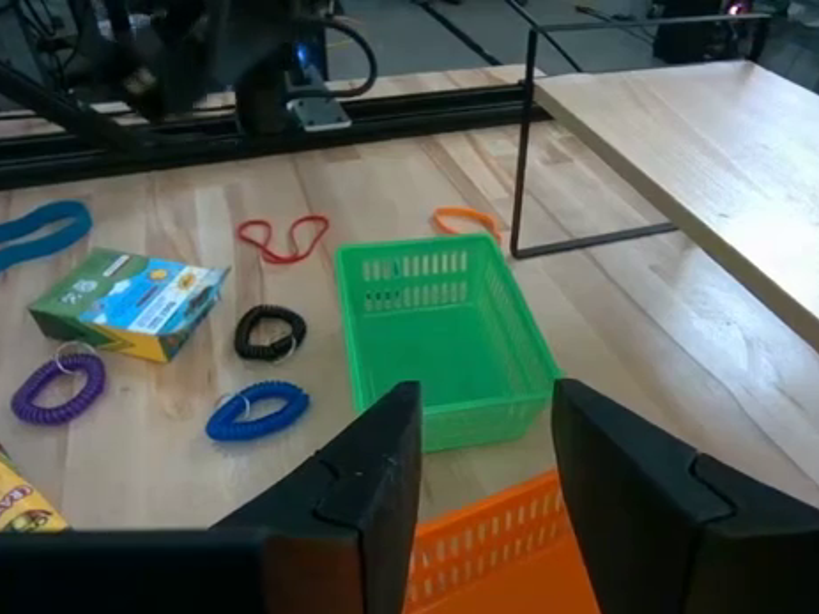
### Between the purple coil and the image centre, which has the smaller pixel x-coordinate, the centre or the object?
the object

### If a pan meant to centre the purple coil went the right way but far too far, which edge of the view would the purple coil drift toward, right or left?
right

